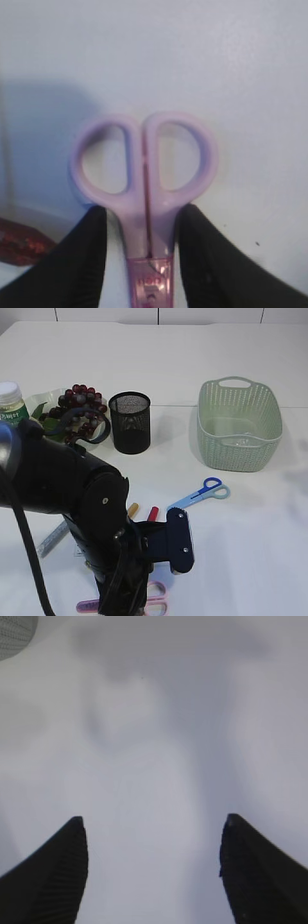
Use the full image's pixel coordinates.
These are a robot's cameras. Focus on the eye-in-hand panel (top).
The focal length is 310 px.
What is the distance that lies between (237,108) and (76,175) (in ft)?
0.200

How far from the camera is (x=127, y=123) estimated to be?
105 millimetres

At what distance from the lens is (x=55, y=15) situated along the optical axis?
0.099 m

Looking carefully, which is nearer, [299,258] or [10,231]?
[10,231]

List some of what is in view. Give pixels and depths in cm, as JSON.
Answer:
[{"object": "pink scissors", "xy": [143, 174], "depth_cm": 11.0}]

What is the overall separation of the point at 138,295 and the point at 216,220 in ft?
0.130

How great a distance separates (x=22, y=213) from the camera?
11.3cm

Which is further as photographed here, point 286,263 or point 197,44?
point 286,263

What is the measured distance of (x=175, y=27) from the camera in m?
0.104

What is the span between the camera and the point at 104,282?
0.121 meters

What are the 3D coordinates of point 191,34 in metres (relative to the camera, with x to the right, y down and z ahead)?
(0.012, -0.040, 0.105)

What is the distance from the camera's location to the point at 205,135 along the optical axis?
0.110 m

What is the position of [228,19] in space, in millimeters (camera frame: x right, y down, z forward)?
(25, -44, 105)

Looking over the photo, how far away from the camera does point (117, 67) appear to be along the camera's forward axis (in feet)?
0.344

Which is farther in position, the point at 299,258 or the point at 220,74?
the point at 299,258

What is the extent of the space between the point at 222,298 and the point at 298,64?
0.083 metres

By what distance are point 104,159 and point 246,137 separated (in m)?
0.051

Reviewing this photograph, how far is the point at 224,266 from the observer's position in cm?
8.0
